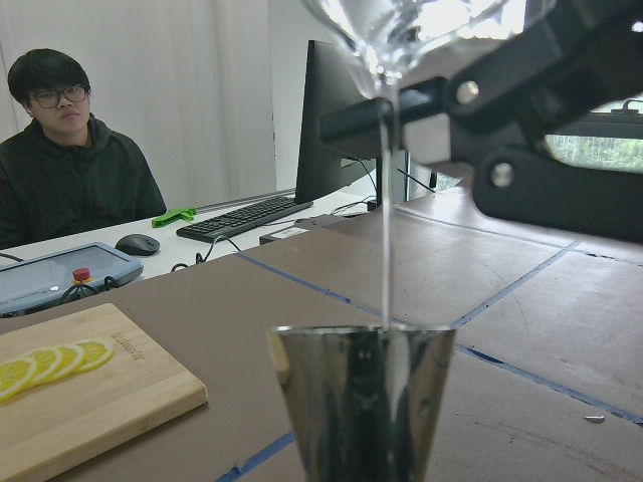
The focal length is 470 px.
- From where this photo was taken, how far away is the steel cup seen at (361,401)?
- 0.114 m
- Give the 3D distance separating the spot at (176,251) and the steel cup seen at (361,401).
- 1.069 m
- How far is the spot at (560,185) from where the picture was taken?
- 0.083 m
